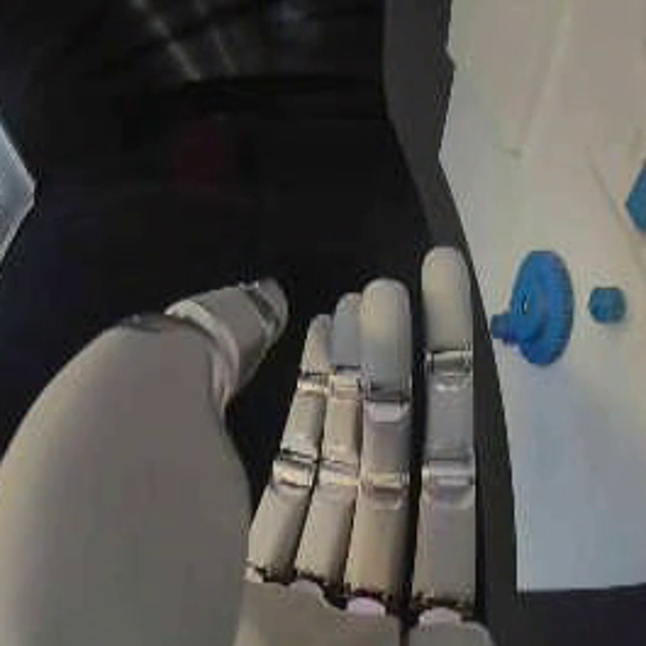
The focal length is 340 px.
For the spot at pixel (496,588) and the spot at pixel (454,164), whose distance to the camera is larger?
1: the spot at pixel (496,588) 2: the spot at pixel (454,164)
2
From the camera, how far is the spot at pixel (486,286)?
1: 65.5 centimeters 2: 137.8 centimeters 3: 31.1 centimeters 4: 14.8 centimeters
3
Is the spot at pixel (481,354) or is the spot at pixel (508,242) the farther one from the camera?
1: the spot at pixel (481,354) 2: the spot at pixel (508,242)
1
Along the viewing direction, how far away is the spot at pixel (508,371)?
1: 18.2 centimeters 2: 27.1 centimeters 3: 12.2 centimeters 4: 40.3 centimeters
2
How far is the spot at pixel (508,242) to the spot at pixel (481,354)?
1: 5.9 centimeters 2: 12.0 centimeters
2
